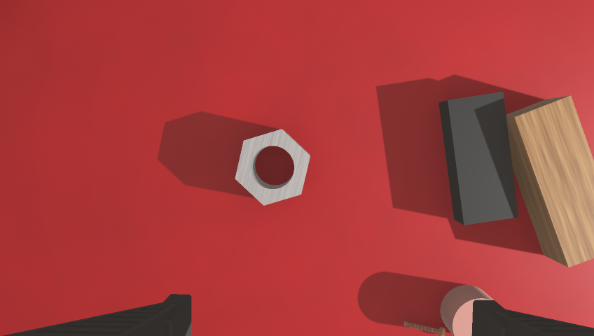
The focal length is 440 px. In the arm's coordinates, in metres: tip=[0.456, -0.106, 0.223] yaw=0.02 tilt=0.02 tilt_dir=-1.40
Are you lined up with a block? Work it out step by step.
Block: at (478, 158)
Spot straight below the gripper: (316, 219)
Offset right in the picture ≈ 0.091 m
Offset up in the picture ≈ 0.039 m
Picture right, in the arm's axes = (cos(yaw), sin(yaw)) = (cos(0.02), sin(0.02)) = (1.000, 0.020)
Picture up, in the arm's axes = (-sin(yaw), cos(yaw)) = (-0.020, 1.000)
Move = offset right × picture right + offset up × picture up = 0.091 × (1.000, 0.020) + 0.039 × (-0.020, 1.000) = (0.090, 0.041) m
Target = tip + move = (0.456, -0.106) + (0.090, 0.041) = (0.546, -0.065) m
Length of the move = √(0.090² + 0.041²) = 0.099 m
Lined up (within 0.02 m)? 0.099 ≥ 0.02, so no
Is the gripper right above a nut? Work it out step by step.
Nut: at (252, 177)
Spot straight below the gripper: (316, 219)
Offset right in the picture ≈ -0.037 m
Offset up in the picture ≈ 0.028 m
Picture right, in the arm's axes = (cos(yaw), sin(yaw)) = (cos(0.02), sin(0.02)) = (1.000, 0.020)
Picture up, in the arm's axes = (-sin(yaw), cos(yaw)) = (-0.020, 1.000)
Move = offset right × picture right + offset up × picture up = -0.037 × (1.000, 0.020) + 0.028 × (-0.020, 1.000) = (-0.038, 0.027) m
Target = tip + move = (0.456, -0.106) + (-0.038, 0.027) = (0.418, -0.079) m
Length of the move = √((-0.038)² + 0.027²) = 0.047 m
Lined up (within 0.02 m)? 0.047 ≥ 0.02, so no
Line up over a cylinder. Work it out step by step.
Cylinder: at (461, 309)
Spot straight below the gripper: (316, 219)
Offset right in the picture ≈ 0.081 m
Offset up in the picture ≈ -0.046 m
Picture right, in the arm's axes = (cos(yaw), sin(yaw)) = (cos(0.02), sin(0.02)) = (1.000, 0.020)
Picture up, in the arm's axes = (-sin(yaw), cos(yaw)) = (-0.020, 1.000)
Move = offset right × picture right + offset up × picture up = 0.081 × (1.000, 0.020) + (-0.046) × (-0.020, 1.000) = (0.082, -0.044) m
Target = tip + move = (0.456, -0.106) + (0.082, -0.044) = (0.538, -0.150) m
Length of the move = √(0.082² + (-0.044)²) = 0.093 m
Lined up to begin with (within 0.02 m)? 0.093 ≥ 0.02, so no
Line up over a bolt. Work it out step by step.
Bolt: at (426, 328)
Spot straight below the gripper: (316, 219)
Offset right in the picture ≈ 0.068 m
Offset up in the picture ≈ -0.065 m
Picture right, in the arm's axes = (cos(yaw), sin(yaw)) = (cos(0.02), sin(0.02)) = (1.000, 0.020)
Picture up, in the arm's axes = (-sin(yaw), cos(yaw)) = (-0.020, 1.000)
Move = offset right × picture right + offset up × picture up = 0.068 × (1.000, 0.020) + (-0.065) × (-0.020, 1.000) = (0.069, -0.064) m
Target = tip + move = (0.456, -0.106) + (0.069, -0.064) = (0.525, -0.170) m
Length of the move = √(0.069² + (-0.064)²) = 0.094 m
Lined up to begin with (within 0.02 m)? 0.094 ≥ 0.02, so no
